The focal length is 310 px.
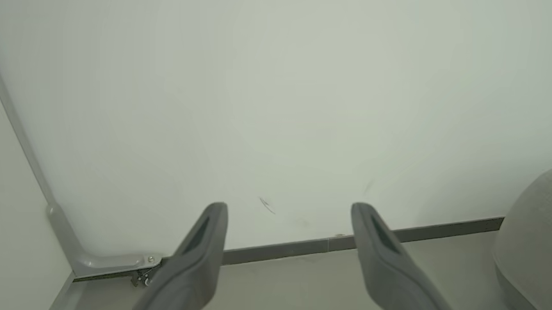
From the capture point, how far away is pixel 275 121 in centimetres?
72.7

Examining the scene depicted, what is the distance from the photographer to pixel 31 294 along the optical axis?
60.8cm

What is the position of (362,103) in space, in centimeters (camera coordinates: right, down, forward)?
(19.9, -11.9, 72.3)

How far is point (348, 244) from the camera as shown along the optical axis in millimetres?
872

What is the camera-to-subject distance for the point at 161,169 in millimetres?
749

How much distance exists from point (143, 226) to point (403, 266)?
834 mm

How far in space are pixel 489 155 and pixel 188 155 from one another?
779 mm

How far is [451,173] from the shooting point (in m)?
0.81

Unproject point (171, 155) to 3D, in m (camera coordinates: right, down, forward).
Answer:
(-0.243, 0.003, 0.739)

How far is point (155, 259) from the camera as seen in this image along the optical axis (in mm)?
793

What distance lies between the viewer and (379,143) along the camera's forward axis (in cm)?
76.3

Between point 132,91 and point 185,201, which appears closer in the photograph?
point 132,91

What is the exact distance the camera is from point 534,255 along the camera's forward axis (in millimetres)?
510

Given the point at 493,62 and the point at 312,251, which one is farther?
the point at 312,251

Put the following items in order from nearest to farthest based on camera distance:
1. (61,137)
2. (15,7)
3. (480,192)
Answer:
1. (15,7)
2. (61,137)
3. (480,192)

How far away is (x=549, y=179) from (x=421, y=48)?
1.213ft

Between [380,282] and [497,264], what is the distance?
2.411 ft

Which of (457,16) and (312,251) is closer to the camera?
(457,16)

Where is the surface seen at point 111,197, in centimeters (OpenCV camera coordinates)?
(-40.1, 10.4, 76.5)

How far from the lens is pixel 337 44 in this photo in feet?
2.22

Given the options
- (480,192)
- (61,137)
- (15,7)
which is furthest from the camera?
(480,192)

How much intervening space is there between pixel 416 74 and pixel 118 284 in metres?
0.91

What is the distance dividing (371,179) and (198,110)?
0.46 meters
